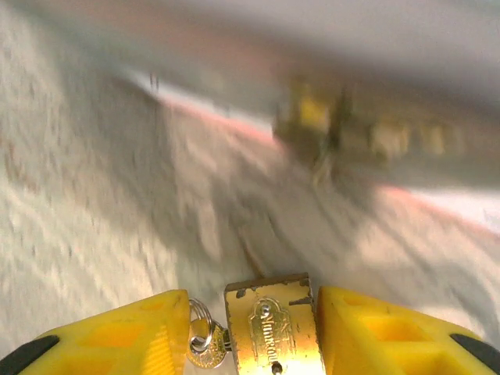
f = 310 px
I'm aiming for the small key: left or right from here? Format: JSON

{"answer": "left"}

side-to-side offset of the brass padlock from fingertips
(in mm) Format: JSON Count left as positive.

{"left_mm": -5}

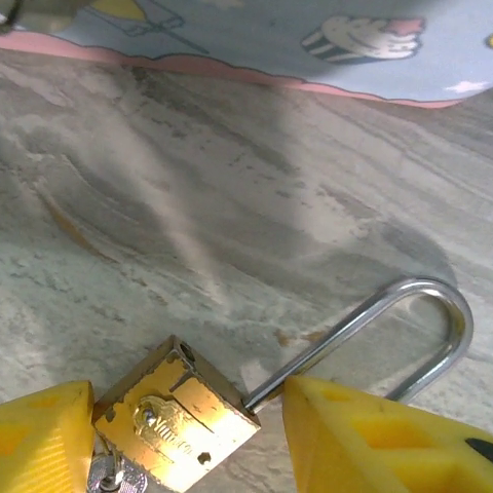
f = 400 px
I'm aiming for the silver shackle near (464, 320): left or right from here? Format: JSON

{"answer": "right"}

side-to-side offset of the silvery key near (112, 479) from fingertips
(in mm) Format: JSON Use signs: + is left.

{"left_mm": 20}

